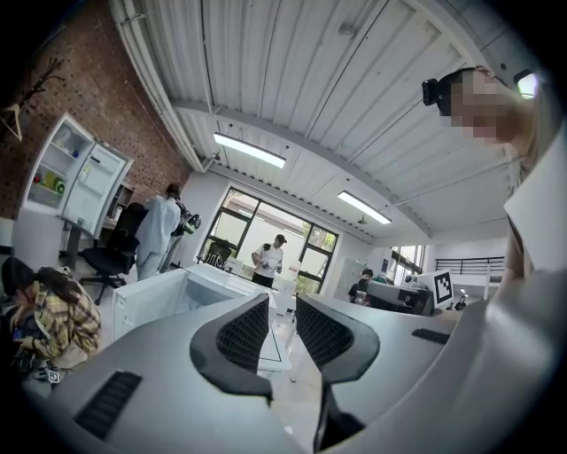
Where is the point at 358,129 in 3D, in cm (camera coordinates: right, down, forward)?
(90.8, -119.8, 129.4)

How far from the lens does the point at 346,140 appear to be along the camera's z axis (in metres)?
1.506

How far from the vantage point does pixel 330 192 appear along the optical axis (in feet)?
9.268

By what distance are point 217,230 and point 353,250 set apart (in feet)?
13.630

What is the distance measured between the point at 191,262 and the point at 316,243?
353.9cm

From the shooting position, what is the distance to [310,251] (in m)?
3.979

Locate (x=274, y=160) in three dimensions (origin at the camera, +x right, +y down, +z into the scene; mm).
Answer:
(-149, -1040, 1915)

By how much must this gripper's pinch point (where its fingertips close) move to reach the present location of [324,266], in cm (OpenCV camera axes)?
(127.3, 116.1, 390.9)

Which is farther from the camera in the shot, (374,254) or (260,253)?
(374,254)

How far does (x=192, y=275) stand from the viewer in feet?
1.670

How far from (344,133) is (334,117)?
0.251 meters

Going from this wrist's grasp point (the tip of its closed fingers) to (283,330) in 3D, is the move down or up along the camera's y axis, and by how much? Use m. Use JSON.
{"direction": "down", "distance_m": 1.914}

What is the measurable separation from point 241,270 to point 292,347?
2280 mm

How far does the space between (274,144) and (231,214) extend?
2289mm

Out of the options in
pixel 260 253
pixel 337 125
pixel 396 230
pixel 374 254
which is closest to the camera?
pixel 337 125

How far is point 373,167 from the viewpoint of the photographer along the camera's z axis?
5.564 feet

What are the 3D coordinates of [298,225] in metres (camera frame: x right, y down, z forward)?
(0.426, -0.067, 3.985)

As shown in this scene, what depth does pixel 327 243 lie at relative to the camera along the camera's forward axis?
4.078 metres

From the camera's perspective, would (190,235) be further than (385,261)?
No

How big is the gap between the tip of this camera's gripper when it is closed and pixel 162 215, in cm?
180.2

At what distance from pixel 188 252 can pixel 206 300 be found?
3068mm

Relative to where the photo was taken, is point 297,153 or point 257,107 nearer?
point 257,107

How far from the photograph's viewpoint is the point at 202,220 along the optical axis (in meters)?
3.177

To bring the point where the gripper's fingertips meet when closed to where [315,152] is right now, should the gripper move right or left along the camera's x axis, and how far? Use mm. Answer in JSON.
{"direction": "right", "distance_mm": 442}

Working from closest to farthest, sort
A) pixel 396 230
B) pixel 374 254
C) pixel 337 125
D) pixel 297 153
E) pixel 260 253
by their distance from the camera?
pixel 337 125, pixel 297 153, pixel 260 253, pixel 396 230, pixel 374 254

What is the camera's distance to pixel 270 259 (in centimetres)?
239.7

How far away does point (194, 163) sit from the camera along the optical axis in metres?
2.779
